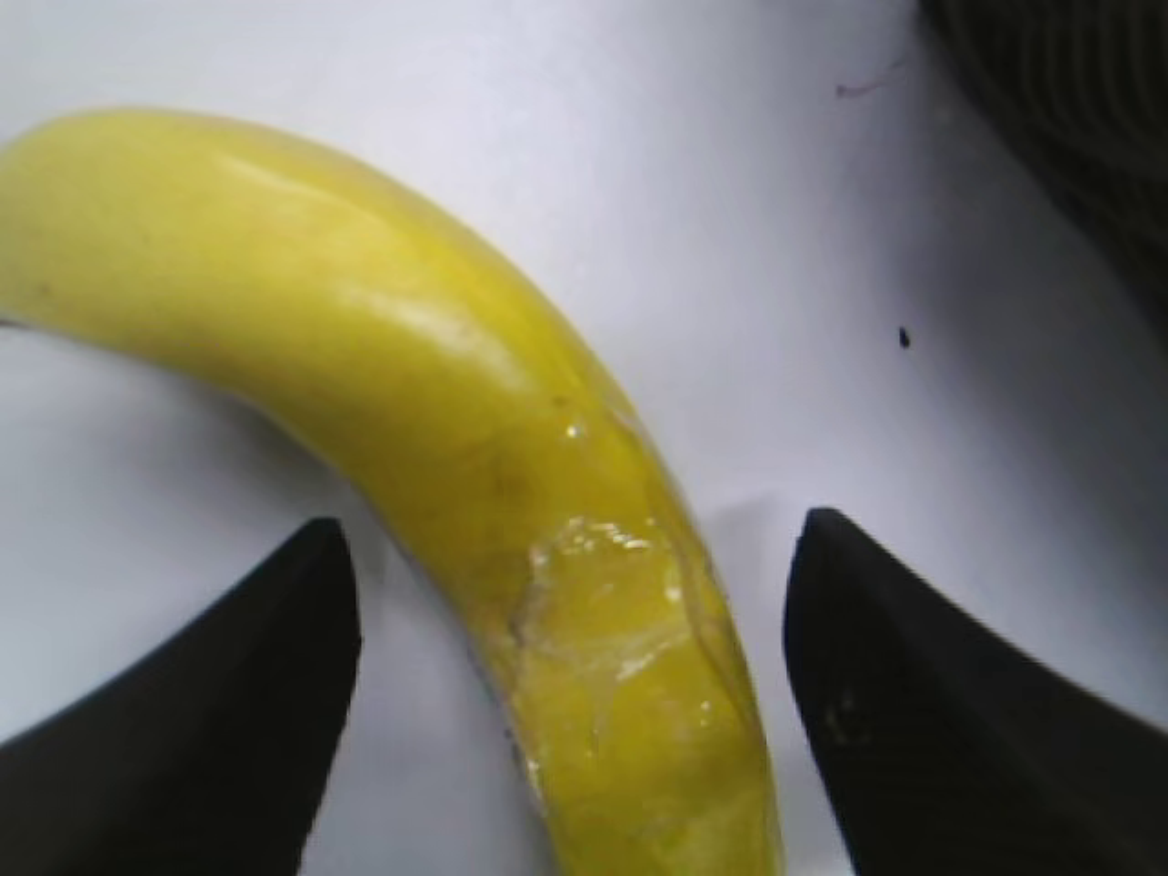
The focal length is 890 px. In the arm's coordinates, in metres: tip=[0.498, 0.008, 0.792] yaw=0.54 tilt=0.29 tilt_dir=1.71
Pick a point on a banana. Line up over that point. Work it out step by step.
Banana: at (438, 422)
Spot straight below the gripper: (579, 592)
Gap right in the image ≈ -0.018 m
Gap up in the image ≈ 0.027 m
Image right, in the arm's axes = (cos(yaw), sin(yaw)) = (cos(0.54), sin(0.54)) = (0.858, 0.514)
Image up, in the arm's axes = (-sin(yaw), cos(yaw)) = (-0.514, 0.858)
Move = gap right × image right + gap up × image up = -0.018 × (0.858, 0.514) + 0.027 × (-0.514, 0.858) = (-0.029, 0.014) m
Target = tip + move = (0.498, 0.008) + (-0.029, 0.014) = (0.469, 0.022) m
Length of the move = √((-0.029)² + 0.014²) = 0.032 m
Lined up already (within 0.02 m)? 0.032 ≥ 0.02, so no
